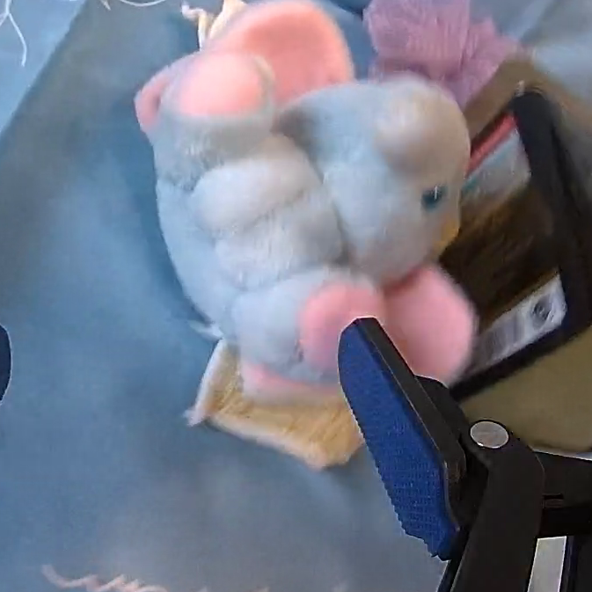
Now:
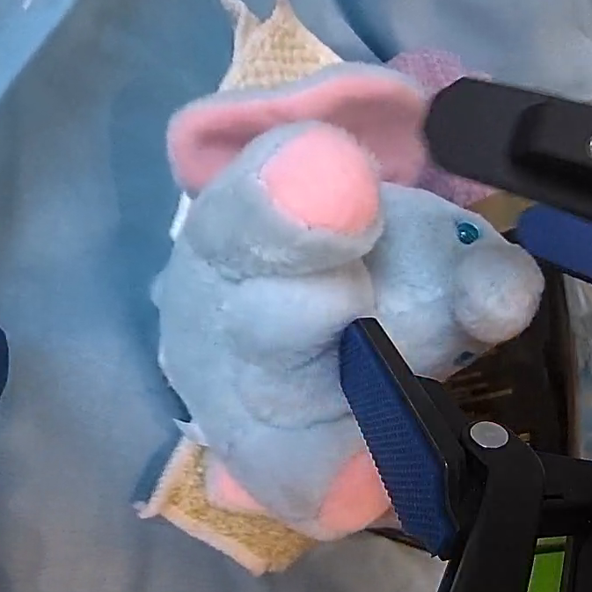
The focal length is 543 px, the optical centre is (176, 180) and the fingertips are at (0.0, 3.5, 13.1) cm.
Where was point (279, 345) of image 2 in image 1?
[230, 218]
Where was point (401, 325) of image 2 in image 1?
[346, 186]
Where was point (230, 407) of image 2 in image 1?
[220, 291]
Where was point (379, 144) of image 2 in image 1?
[300, 59]
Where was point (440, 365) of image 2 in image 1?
[402, 216]
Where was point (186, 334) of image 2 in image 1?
[181, 248]
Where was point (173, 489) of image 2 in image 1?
[215, 394]
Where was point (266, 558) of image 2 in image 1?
[320, 443]
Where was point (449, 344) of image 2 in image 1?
[397, 188]
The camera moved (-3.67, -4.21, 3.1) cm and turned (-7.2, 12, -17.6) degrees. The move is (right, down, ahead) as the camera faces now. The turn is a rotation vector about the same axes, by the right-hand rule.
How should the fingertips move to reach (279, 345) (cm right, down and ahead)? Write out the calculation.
Match in image 1: (230, 218)
Lens distortion: small
Corrected for the turn = (230, 218) rotated by (7.2, -12, 17.6) degrees = (114, 148)
Parallax in y = 148 - 345 = -197 px
Pixels from centre = 148 - 180 = -32 px
Depth = (focal length * move down - pixels from centre * move ahead) / parallax = (543 * (-4.21) - (-32) * 3.1) / (-197) = (-2286.03 - (-99.2)) / (-197) = -2186.83 / (-197) = 11.1 cm
Right of the camera ~ 2.2 cm
Down from the camera ~ 3.5 cm
From the fingertips = (right, down, depth) - fingertips = (2.2, 3.5, 11.1) - (0.0, 3.5, 13.1) = (2.2, 0.0, -2.0) cm
Between the fingers? maybe
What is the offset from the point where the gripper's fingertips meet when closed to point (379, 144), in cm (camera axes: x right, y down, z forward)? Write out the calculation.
Match in image 1: (300, 59)
Lens distortion: small
Corrected for the turn = (300, 59) rotated by (7.2, -12, 17.6) degrees = (229, 18)
Parallax in x = 229 - 379 = -150 px
Pixels from centre = 229 - 176 = 53 px
Depth = (focal length * move right - pixels from centre * move ahead) / parallax = (543 * (-3.67) - 53 * 3.1) / (-150) = (-1992.81 - 164.3) / (-150) = -2157.11 / (-150) = 14.4 cm
Right of the camera ~ 5.6 cm
Down from the camera ~ -1.0 cm
From the fingertips = (right, down, depth) - fingertips = (5.6, -1.0, 14.4) - (0.0, 3.5, 13.1) = (5.6, -4.5, 1.3) cm
Between the fingers? no
